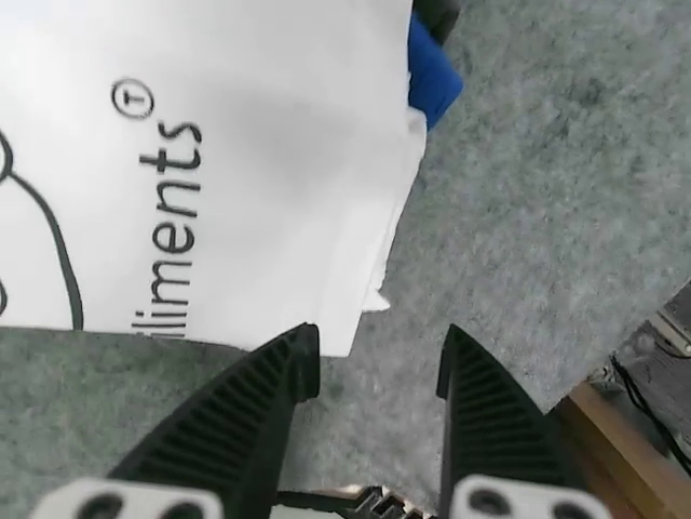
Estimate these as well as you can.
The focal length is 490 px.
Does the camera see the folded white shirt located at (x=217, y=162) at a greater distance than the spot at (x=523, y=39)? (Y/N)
N

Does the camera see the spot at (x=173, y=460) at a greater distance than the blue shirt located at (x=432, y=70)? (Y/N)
N

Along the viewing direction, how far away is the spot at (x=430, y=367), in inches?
9.7in

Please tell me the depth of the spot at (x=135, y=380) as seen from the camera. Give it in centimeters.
24.1cm

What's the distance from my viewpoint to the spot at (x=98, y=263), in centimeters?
16.2cm

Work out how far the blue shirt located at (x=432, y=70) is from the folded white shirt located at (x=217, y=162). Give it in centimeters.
7.5cm

